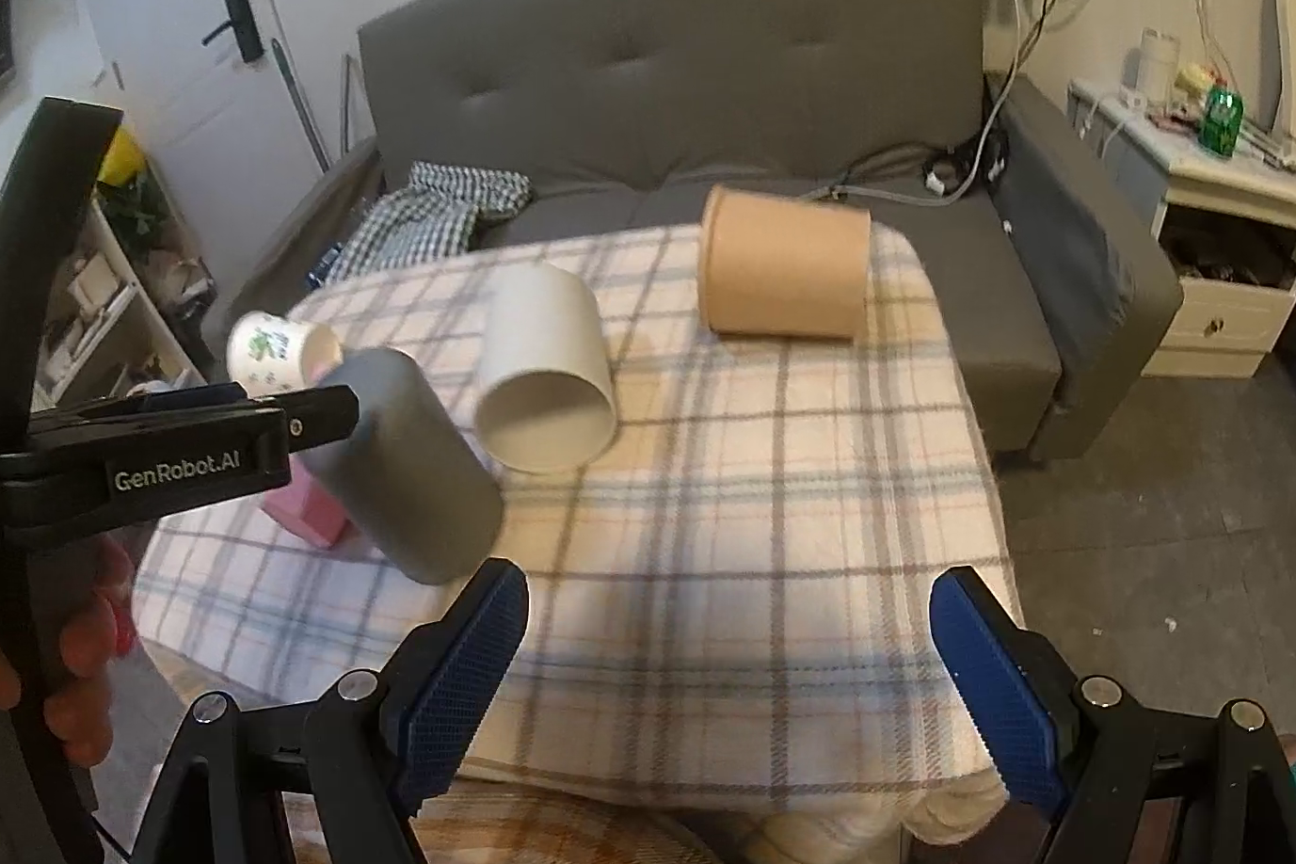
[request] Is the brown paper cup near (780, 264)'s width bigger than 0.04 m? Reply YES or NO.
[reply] YES
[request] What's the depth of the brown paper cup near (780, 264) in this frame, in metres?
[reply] The depth is 0.295 m.
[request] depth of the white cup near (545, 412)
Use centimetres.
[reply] Approximately 29.3 cm.
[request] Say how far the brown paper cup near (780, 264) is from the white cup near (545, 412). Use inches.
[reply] Around 5.7 in.
